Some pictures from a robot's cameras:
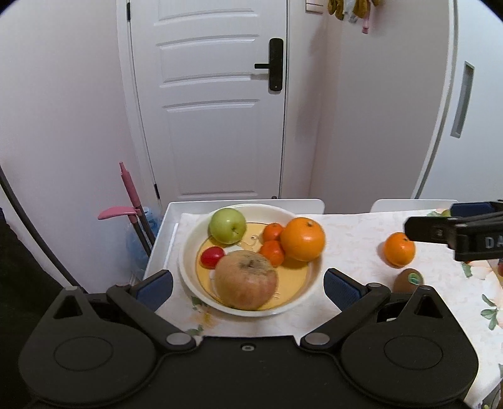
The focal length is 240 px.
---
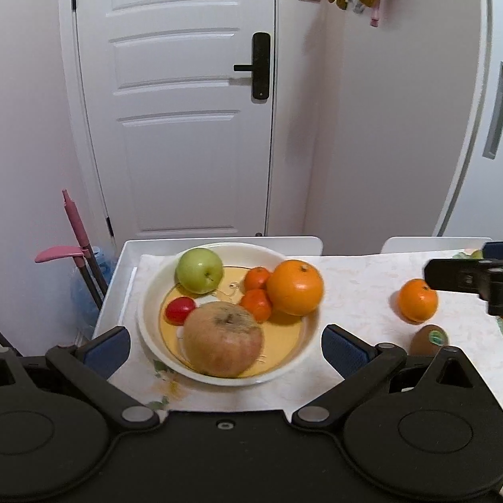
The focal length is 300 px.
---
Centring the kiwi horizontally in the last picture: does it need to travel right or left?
left

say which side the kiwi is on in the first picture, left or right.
right

